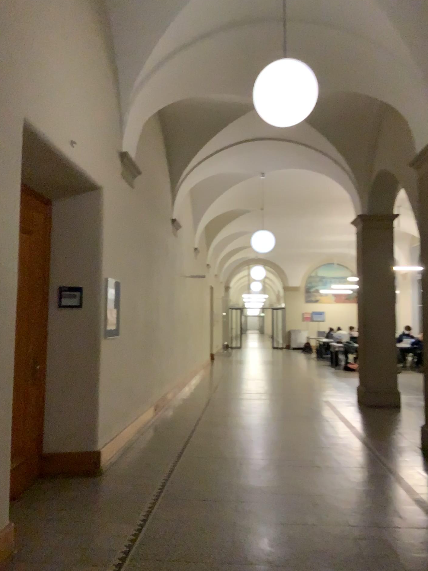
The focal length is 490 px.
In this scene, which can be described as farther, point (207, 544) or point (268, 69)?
point (268, 69)

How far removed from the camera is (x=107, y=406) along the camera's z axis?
481cm

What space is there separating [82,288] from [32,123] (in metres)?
1.79

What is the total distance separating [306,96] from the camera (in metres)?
3.72

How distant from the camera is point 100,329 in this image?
15.3 feet

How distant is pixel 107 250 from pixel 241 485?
2.53 meters

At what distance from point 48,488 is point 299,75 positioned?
384 centimetres

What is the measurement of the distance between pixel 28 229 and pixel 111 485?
2.28 meters

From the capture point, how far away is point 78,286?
15.1ft

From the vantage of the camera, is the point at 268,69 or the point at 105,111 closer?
the point at 268,69

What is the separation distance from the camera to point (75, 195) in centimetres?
462

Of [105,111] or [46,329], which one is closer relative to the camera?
[46,329]

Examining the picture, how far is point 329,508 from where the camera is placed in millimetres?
3604

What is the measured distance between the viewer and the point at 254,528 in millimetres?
3269

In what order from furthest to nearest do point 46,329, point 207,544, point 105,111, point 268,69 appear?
point 105,111, point 46,329, point 268,69, point 207,544

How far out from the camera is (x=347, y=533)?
321 cm

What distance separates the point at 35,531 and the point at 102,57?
4290mm

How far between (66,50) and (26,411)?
9.73 feet

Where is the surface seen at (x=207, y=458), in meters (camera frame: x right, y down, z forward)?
(-0.07, 1.69, 4.77)

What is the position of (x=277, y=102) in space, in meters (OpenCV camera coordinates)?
(0.47, -1.37, 3.64)

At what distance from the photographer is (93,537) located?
3118mm

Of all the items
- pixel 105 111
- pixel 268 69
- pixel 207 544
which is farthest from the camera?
pixel 105 111

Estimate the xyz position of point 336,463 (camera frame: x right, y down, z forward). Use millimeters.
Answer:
(1154, 1679, 4615)
